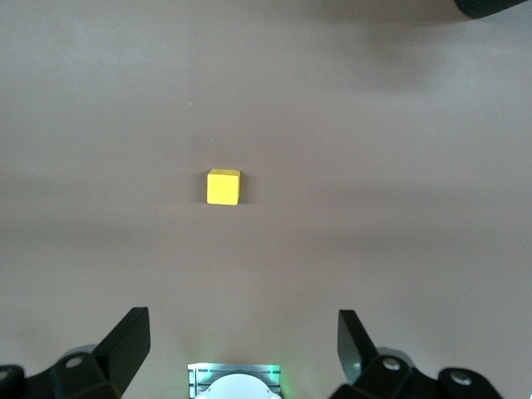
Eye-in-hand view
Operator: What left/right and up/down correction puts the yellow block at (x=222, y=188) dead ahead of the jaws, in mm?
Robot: 59 to the left and 38 up
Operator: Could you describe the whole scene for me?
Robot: A small yellow block sits alone on a plain, greyish surface. Two black gripper fingers reach in from the bottom corners, with a pale, glowing greenish-white part between them. Part of another dark object shows at the top right corner.
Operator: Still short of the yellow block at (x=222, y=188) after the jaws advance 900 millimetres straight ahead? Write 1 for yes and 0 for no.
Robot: 0
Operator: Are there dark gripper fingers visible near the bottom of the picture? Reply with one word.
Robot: Yes
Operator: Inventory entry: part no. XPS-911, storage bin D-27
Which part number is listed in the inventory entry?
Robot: The part number listed is XPS-911.
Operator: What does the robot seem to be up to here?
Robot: Possibly reaching to pick something up
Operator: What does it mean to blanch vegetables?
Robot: Boil briefly, then cool in ice water
